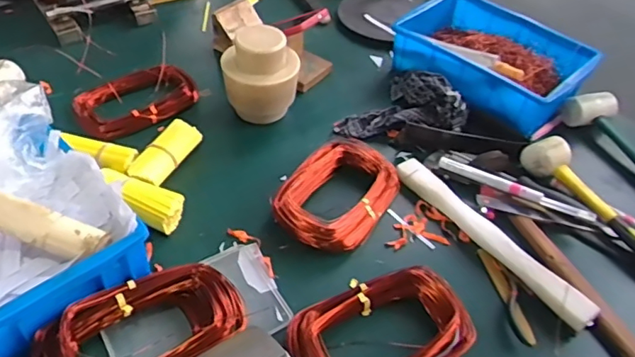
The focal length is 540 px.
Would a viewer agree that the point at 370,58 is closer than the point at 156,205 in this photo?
No

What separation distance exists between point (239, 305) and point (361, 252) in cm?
17.2

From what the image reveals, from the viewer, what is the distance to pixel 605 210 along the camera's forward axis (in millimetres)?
729

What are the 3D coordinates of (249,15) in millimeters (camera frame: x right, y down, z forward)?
(-123, -294, 962)

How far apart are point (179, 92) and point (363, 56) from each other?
359 millimetres

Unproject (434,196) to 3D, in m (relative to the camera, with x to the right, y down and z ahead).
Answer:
(0.158, 0.024, 0.723)

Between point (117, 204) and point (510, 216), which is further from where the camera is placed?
point (510, 216)

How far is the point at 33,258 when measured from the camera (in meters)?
0.553

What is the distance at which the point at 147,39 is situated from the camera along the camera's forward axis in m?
0.997

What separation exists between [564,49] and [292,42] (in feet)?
1.559

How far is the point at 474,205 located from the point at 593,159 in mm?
262

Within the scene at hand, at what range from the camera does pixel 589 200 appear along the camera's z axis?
0.738 meters

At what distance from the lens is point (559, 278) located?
0.627 meters

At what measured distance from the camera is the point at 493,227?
0.681 metres

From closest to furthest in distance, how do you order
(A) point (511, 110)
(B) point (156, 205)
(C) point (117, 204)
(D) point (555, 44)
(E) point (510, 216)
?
(C) point (117, 204) → (B) point (156, 205) → (E) point (510, 216) → (A) point (511, 110) → (D) point (555, 44)

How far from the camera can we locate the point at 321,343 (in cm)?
54.4

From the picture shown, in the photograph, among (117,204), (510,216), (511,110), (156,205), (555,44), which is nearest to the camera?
(117,204)

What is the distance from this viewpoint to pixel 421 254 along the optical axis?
26.55 inches

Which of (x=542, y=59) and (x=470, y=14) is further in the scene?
(x=470, y=14)

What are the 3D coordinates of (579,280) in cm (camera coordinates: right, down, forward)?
(32.0, 12.4, 65.4)

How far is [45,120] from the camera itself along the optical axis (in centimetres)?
66.0

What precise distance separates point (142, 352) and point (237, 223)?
0.203 metres

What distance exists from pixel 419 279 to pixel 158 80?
20.24 inches
